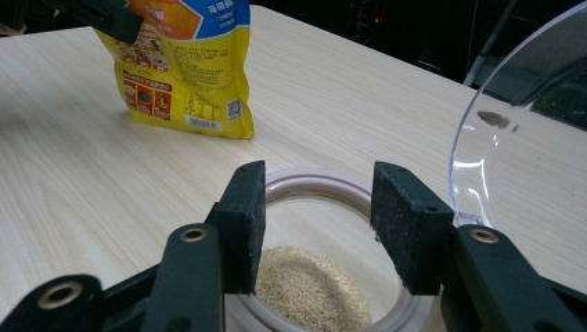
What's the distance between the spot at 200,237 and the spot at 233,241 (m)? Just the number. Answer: 0.009
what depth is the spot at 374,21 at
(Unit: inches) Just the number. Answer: 74.7
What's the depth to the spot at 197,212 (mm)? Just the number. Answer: 223
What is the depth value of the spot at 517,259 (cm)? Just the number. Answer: 6.1
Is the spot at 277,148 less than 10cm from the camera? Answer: Nope.
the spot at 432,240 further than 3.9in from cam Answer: Nope.
